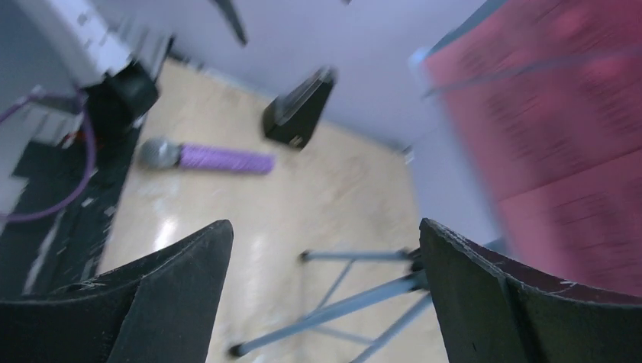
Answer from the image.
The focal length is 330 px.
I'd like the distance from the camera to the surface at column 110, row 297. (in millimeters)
67 millimeters
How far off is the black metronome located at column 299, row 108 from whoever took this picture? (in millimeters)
688 millimeters
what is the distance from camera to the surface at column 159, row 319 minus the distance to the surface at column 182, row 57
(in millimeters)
-677 millimeters
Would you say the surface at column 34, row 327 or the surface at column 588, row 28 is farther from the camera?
The surface at column 588, row 28
